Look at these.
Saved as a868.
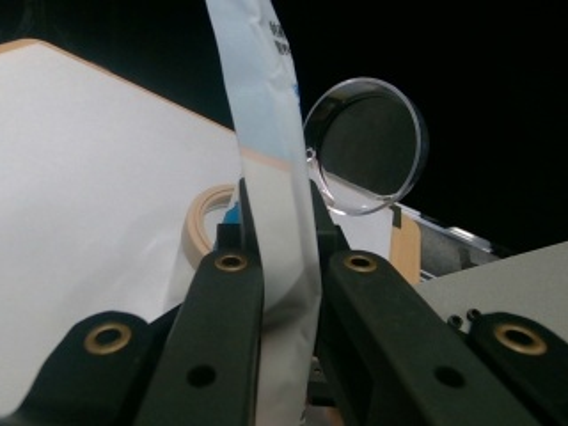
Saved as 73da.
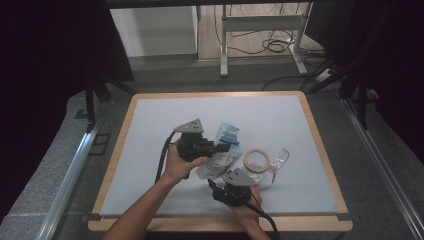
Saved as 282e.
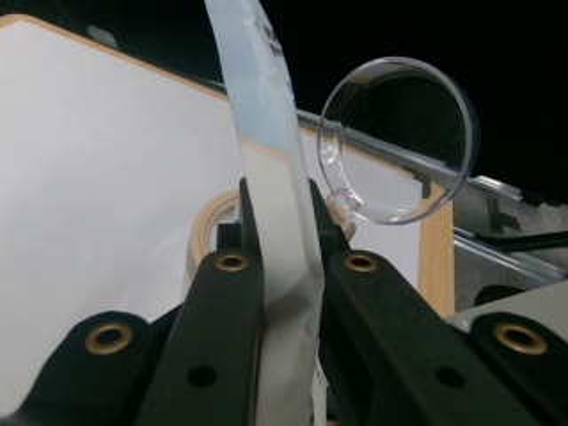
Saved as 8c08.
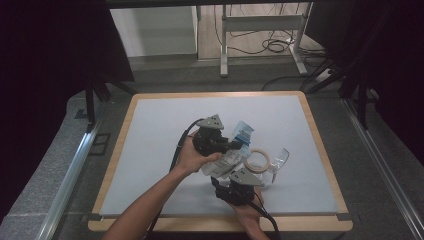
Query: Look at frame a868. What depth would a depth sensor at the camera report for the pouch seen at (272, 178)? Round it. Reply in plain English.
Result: Relative to the camera, the pouch seen at (272, 178) sits at a depth of 9 centimetres.
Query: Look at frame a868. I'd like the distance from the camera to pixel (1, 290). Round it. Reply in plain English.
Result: Measured from the camera, pixel (1, 290) is 24 centimetres away.
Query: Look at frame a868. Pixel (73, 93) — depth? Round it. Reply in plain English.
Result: The z-distance from the camera to pixel (73, 93) is 42 centimetres.
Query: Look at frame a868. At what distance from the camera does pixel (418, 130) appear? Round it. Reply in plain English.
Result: From the lens, pixel (418, 130) is about 20 centimetres away.
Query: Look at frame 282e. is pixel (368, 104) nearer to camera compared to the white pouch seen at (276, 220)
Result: no
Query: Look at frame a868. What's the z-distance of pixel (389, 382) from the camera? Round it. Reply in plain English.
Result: From the lens, pixel (389, 382) is about 6 centimetres away.
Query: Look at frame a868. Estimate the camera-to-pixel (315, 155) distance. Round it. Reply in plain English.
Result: Pixel (315, 155) appears at a camera distance of 25 centimetres.
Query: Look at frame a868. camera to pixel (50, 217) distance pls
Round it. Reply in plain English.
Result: The distance from the camera to pixel (50, 217) is 29 centimetres.
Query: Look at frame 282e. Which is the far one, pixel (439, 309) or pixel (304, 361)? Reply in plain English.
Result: Between pixel (439, 309) and pixel (304, 361), the greater distance from the camera belongs to pixel (439, 309).
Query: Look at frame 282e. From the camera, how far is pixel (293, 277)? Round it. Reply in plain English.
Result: From the lens, pixel (293, 277) is about 8 centimetres away.
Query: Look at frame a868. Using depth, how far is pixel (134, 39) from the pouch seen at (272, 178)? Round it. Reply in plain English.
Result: A string stretched from pixel (134, 39) to the pouch seen at (272, 178) would measure 122 centimetres.
